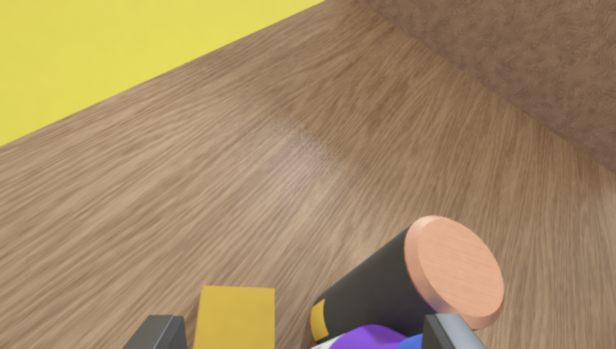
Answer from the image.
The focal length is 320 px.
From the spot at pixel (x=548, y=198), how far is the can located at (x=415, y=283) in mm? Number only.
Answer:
422
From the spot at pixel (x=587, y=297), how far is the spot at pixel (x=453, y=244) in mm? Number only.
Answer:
335
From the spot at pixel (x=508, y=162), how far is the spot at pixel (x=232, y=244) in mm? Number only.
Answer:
414
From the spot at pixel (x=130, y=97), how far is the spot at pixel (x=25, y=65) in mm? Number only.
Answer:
1519
